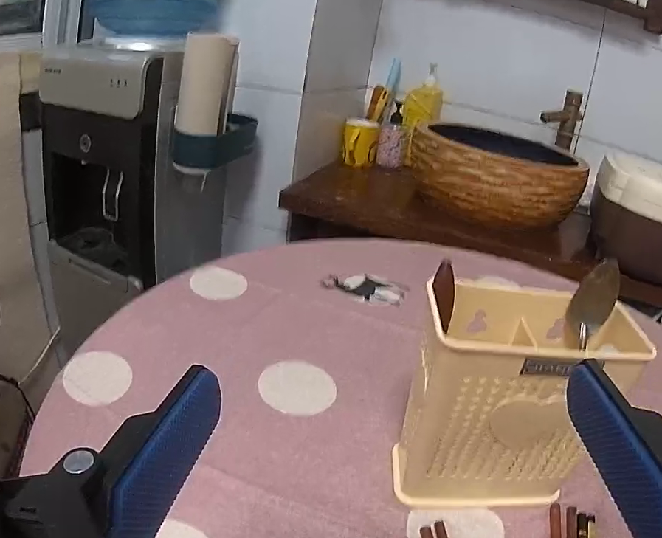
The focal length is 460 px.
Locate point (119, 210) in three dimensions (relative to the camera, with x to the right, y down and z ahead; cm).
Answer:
(-38.8, -9.9, 75.9)

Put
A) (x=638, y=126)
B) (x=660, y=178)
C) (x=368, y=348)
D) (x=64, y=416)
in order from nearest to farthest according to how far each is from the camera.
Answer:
(x=64, y=416), (x=368, y=348), (x=660, y=178), (x=638, y=126)

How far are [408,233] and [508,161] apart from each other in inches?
8.50

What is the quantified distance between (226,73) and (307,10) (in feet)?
0.76

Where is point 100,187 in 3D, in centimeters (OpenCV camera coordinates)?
(-45.5, -14.9, 79.6)

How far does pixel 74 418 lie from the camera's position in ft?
1.04

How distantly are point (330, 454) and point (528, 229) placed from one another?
64.4 centimetres

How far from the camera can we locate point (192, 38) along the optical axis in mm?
629

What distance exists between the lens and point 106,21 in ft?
2.21

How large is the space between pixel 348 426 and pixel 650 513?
313 mm

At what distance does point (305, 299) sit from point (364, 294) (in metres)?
0.07

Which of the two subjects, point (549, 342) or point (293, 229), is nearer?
point (549, 342)

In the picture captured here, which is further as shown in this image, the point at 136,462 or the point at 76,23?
the point at 76,23

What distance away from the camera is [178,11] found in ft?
2.24

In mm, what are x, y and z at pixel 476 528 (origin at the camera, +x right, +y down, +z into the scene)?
(95, 186, 271)

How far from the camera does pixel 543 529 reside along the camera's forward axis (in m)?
0.27

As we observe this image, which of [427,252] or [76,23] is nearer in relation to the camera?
[427,252]

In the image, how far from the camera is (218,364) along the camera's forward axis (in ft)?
1.34

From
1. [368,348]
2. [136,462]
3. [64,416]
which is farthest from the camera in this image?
[368,348]

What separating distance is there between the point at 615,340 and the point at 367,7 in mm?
995

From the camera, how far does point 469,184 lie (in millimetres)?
764

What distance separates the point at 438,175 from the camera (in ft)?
2.64

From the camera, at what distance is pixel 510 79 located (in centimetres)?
101.7
